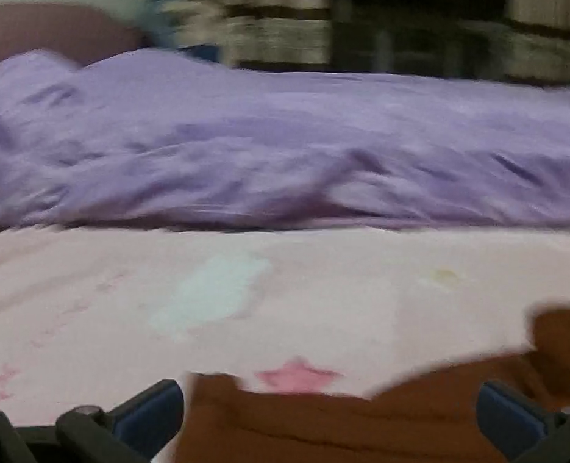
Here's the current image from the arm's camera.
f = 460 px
camera to the spot at pixel (253, 22) distance pls
Use centimetres.
=> About 221.1 centimetres.
camera to the pale pink printed bed sheet seen at (78, 314) longer than camera to the crumpled lilac quilt seen at (261, 149)?
=> No.
Is it the rust-brown cloth garment seen at (383, 442) or the spot at pixel (148, 354) that's closer to the camera?
=> The rust-brown cloth garment seen at (383, 442).
Tell which is farther away: the spot at pixel (369, 452) or the spot at pixel (3, 168).
=> The spot at pixel (3, 168).
Depth reading at the spot at pixel (72, 317)? Use centimetres.
=> About 38.8 centimetres.
How far does the spot at pixel (355, 140) lie from the point of view of this shot? Use centimetres.
=> About 63.9 centimetres.
What's the z-distance of the spot at pixel (5, 88) from the camera? Use centimetres.
=> About 78.8 centimetres.
